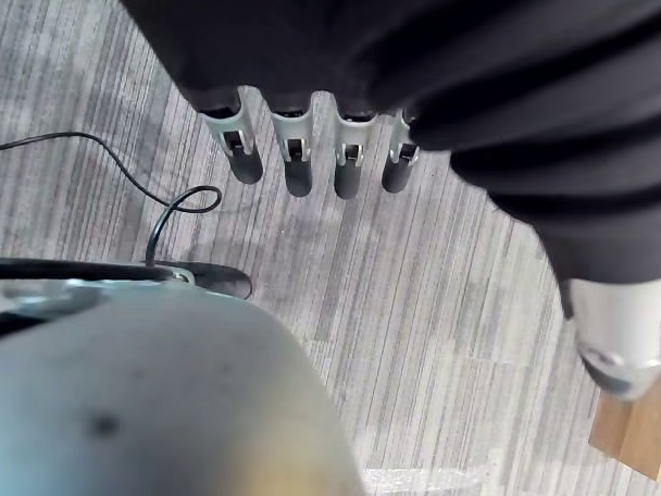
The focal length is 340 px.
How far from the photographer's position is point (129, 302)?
0.144 metres

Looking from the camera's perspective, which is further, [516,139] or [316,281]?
[316,281]

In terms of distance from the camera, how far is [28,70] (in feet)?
1.742

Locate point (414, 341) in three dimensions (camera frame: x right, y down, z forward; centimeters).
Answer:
(19.1, 21.2, 75.8)

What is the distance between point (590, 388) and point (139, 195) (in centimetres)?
132.4

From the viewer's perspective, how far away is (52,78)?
0.542 meters

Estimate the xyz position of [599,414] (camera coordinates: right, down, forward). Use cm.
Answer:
(85.8, 53.3, 104.7)

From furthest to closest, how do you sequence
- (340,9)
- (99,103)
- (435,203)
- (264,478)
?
1. (435,203)
2. (99,103)
3. (264,478)
4. (340,9)

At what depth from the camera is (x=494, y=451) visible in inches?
34.60

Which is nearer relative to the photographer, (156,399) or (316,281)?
(156,399)

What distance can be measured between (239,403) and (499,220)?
2.745ft

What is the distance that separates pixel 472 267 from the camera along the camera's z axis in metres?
0.805

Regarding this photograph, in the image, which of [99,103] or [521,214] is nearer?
[521,214]

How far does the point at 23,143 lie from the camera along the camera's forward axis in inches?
20.87

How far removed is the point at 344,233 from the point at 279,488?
1.914 feet

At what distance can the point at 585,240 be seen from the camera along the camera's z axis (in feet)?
0.223

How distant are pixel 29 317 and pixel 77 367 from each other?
1.19 inches

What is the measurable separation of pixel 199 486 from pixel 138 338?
2.36 inches

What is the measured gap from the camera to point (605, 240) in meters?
0.066

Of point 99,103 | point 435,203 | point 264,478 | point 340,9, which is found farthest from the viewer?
point 435,203

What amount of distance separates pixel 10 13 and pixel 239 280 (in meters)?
0.524

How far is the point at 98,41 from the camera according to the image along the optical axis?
55.7 cm

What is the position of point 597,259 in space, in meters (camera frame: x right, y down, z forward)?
(0.055, 0.002, 0.069)
